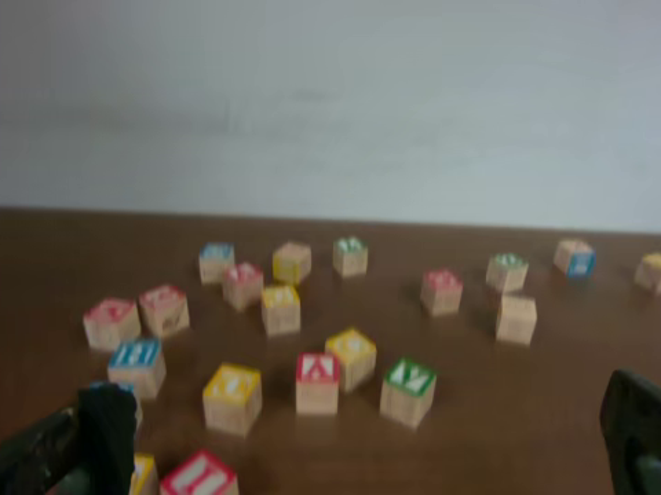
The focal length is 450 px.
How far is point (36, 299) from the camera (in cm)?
43.0
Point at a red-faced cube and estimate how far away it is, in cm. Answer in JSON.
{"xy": [441, 283], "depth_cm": 43.8}
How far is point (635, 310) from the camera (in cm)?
46.8
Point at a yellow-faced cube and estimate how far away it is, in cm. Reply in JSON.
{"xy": [233, 391], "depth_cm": 29.9}
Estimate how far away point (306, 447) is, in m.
0.298
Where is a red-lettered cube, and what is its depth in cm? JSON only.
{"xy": [203, 476], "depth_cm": 24.2}
